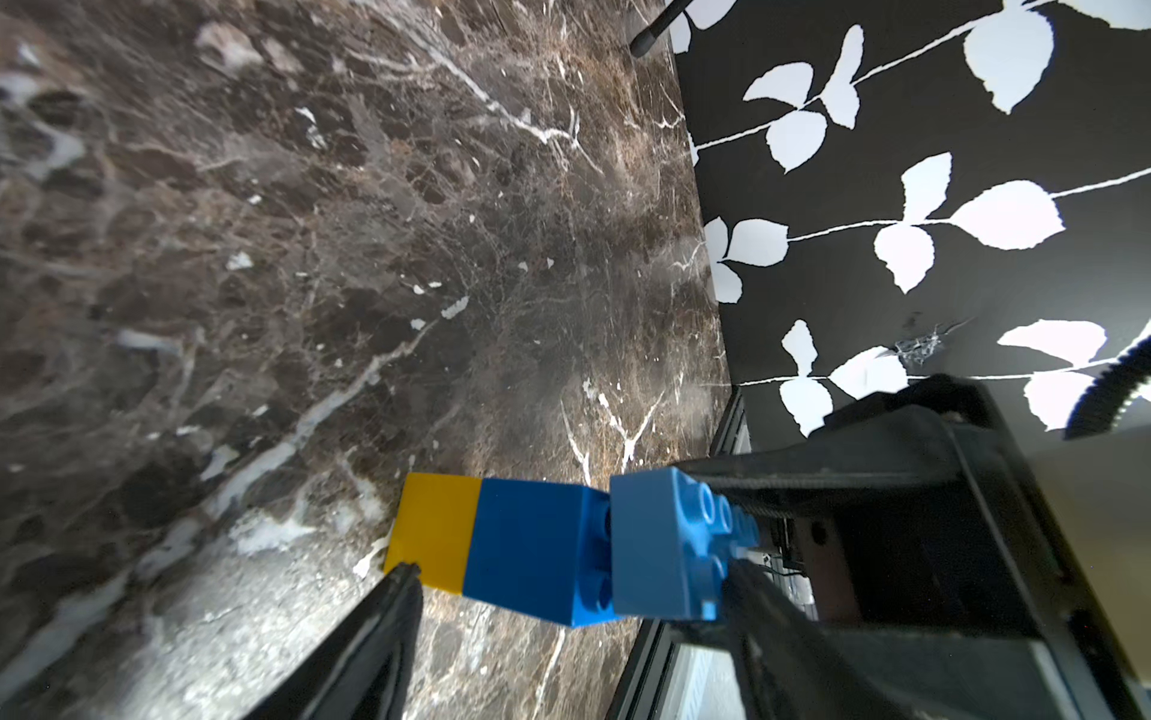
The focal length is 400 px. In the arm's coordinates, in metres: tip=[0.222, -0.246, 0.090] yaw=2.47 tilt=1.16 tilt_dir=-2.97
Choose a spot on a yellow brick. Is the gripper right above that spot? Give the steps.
Yellow brick: at (436, 530)
Going straight down, the gripper lands at: (372, 547)
Gap right in the image ~ 0.008 m
Gap up in the image ~ 0.006 m
Image right, in the arm's axes = (cos(yaw), sin(yaw)) = (cos(2.47), sin(2.47)) = (-0.783, 0.622)
Image up, in the arm's axes = (-sin(yaw), cos(yaw)) = (-0.622, -0.783)
Move = gap right * image right + gap up * image up = 0.008 * (-0.783, 0.622) + 0.006 * (-0.622, -0.783) = (-0.010, 0.000) m
Goal = tip + move = (0.222, -0.246) + (-0.010, 0.000) = (0.212, -0.246) m
Distance to move = sqrt((-0.010)**2 + 0.000**2) = 0.010 m
Lined up (within 0.02 m)? 0.010 < 0.02, so yes
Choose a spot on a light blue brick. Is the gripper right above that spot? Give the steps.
Light blue brick: at (666, 548)
Going straight down, the gripper lands at: (372, 547)
Gap right in the image ~ 0.013 m
Gap up in the image ~ 0.006 m
Image right, in the arm's axes = (cos(yaw), sin(yaw)) = (cos(2.47), sin(2.47)) = (-0.783, 0.622)
Image up, in the arm's axes = (-sin(yaw), cos(yaw)) = (-0.622, -0.783)
Move = gap right * image right + gap up * image up = 0.013 * (-0.783, 0.622) + 0.006 * (-0.622, -0.783) = (-0.014, 0.003) m
Goal = tip + move = (0.222, -0.246) + (-0.014, 0.003) = (0.208, -0.243) m
Distance to move = sqrt((-0.014)**2 + 0.003**2) = 0.014 m
Lined up (within 0.02 m)? 0.014 < 0.02, so yes
